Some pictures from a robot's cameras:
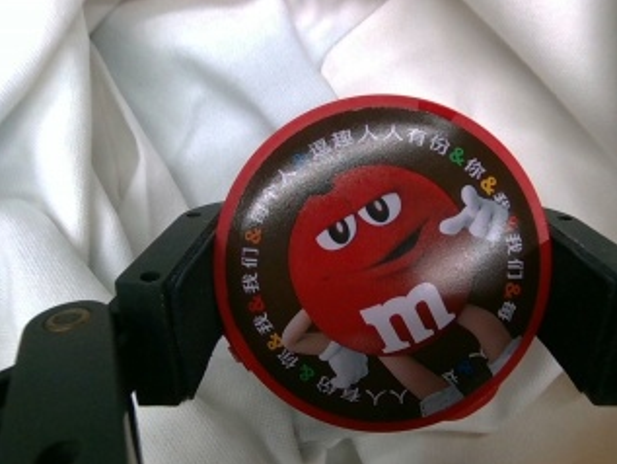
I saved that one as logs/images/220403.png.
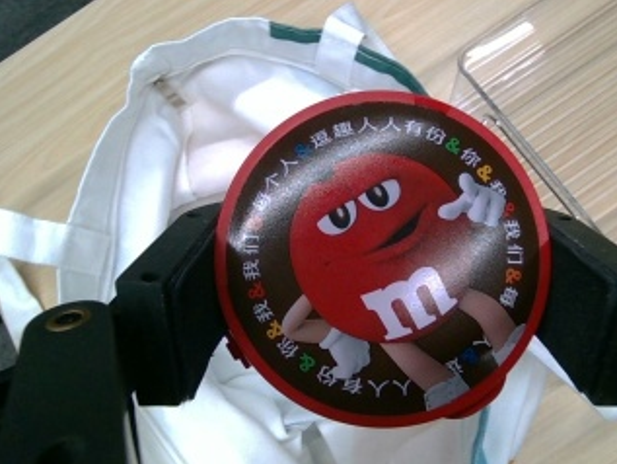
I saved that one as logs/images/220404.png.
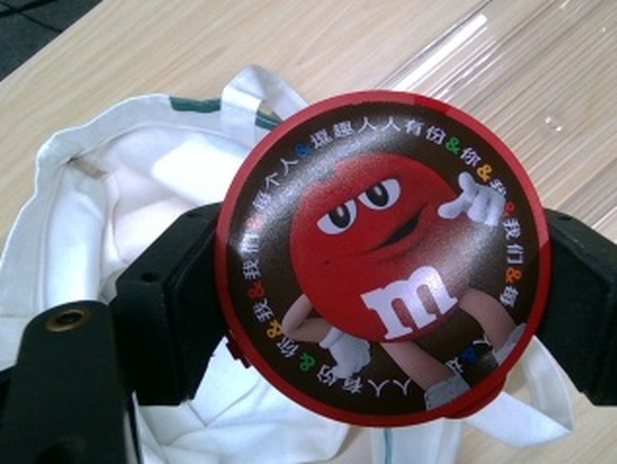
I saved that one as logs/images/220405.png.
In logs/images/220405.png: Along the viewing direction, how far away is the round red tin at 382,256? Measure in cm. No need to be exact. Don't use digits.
Eight centimetres.
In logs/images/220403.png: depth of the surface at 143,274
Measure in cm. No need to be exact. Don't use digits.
Seven centimetres.
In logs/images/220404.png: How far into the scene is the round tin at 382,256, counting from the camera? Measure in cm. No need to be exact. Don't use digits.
Eight centimetres.
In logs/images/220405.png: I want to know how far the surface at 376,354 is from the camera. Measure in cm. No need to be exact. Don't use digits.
Eight centimetres.
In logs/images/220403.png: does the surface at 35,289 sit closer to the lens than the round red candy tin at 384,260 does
Nope.
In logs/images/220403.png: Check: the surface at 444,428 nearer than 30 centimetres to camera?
Yep.
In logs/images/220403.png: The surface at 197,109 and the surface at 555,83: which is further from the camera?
The surface at 197,109.
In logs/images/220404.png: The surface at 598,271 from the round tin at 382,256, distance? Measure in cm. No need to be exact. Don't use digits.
Four centimetres.
